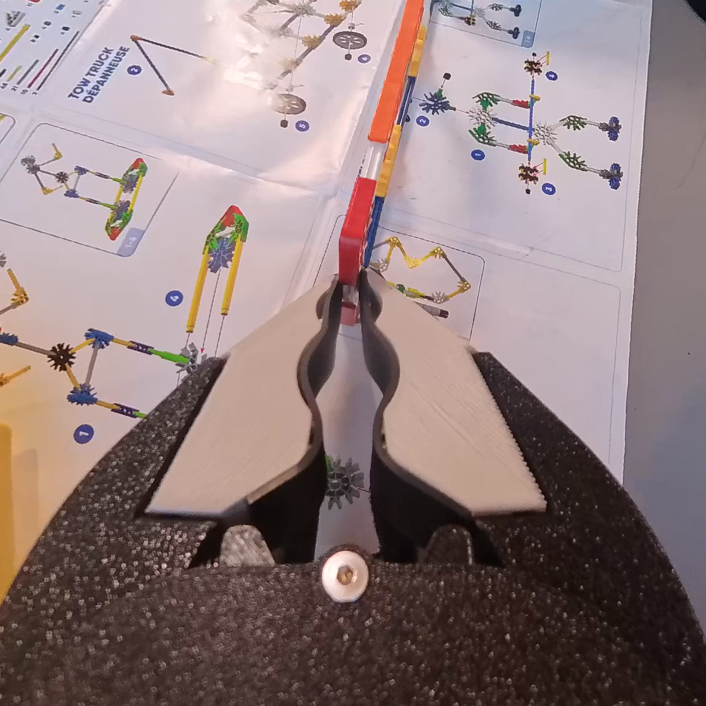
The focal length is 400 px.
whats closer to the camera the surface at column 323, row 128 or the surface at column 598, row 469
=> surface at column 598, row 469
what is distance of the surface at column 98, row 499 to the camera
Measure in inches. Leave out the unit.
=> 2.7
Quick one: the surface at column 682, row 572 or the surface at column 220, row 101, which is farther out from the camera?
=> surface at column 220, row 101
